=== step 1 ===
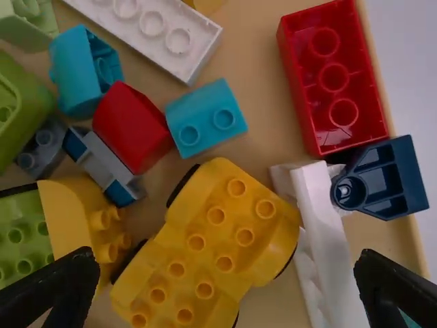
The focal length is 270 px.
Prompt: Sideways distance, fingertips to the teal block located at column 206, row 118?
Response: left by 0.3 inches

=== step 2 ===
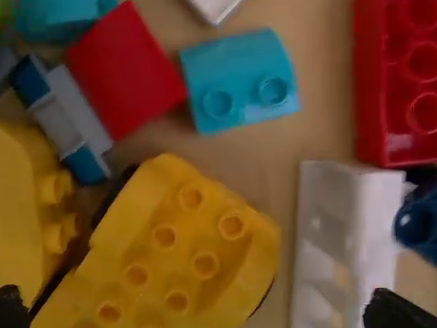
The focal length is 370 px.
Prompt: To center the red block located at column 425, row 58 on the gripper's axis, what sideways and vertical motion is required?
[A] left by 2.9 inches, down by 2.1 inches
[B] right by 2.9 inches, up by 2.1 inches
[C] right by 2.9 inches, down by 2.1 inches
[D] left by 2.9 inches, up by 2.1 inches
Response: B

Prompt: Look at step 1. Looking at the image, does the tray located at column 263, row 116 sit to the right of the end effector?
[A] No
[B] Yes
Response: B

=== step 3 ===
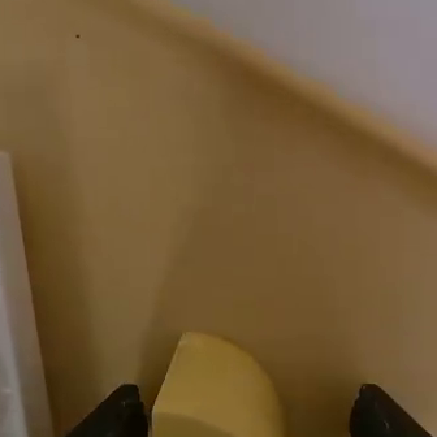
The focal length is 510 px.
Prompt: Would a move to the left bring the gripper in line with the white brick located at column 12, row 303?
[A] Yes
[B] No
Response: A

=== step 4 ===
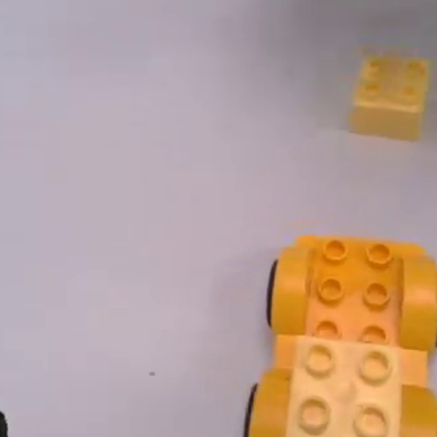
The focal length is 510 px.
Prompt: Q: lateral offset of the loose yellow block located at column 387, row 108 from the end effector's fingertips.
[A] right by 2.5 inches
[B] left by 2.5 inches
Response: A

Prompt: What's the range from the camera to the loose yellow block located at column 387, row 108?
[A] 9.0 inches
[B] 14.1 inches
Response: A

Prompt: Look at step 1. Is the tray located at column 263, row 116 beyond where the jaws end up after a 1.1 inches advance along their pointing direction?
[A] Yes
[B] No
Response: A

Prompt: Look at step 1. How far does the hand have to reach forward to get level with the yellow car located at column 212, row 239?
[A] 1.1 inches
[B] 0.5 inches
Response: A

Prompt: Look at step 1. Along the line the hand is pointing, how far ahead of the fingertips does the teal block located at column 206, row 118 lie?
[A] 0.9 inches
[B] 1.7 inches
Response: B

